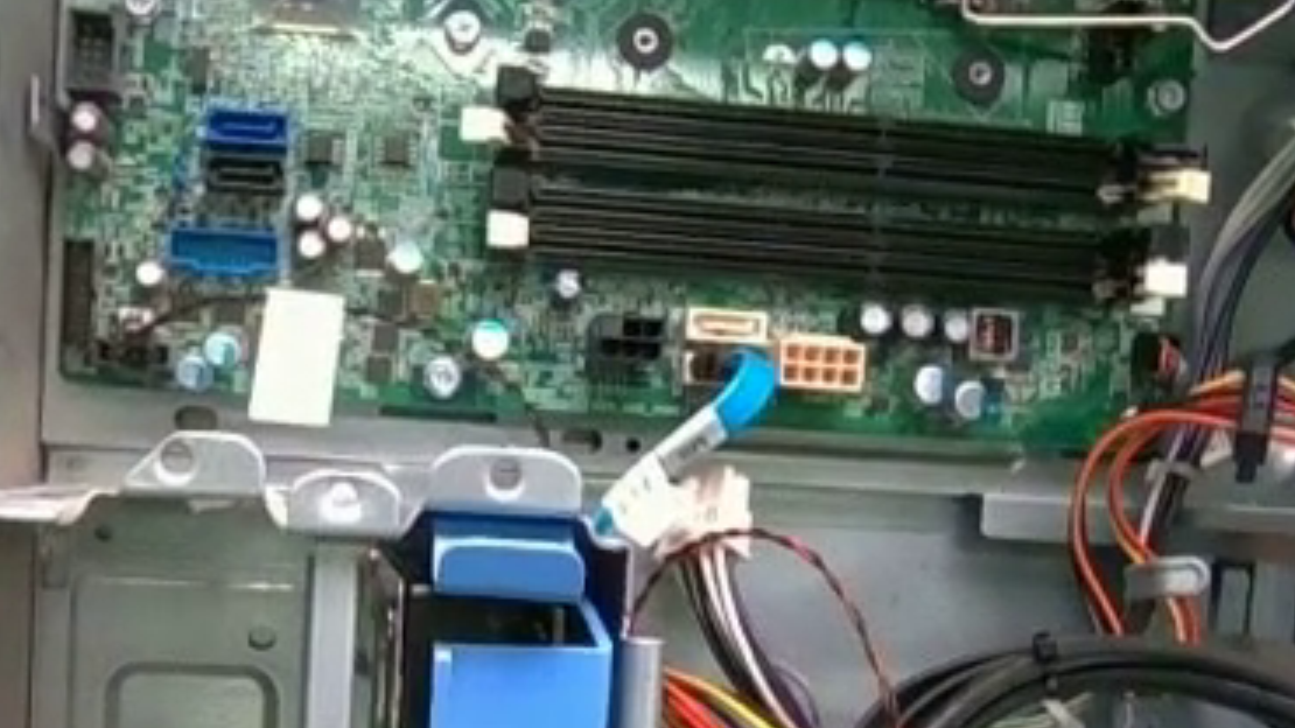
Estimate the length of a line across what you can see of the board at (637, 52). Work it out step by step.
Real size: about 24.3 cm
Edges: (70, 28), (1193, 76)
Size in pixels = sqrt((1193 - 70)^2 + (76 - 28)^2) = 1124 px
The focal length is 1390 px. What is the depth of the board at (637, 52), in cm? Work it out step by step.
Depth = focal length * real size / size in pixels = 1390 * 24.3 / 1124 = 30.1 cm
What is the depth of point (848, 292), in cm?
30.1
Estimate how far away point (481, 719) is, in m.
0.157
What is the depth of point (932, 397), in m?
0.299
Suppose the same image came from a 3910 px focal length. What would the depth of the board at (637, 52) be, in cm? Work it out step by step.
Depth = focal length * real size / size in pixels = 3910 * 24.3 / 1124 = 84.5 cm
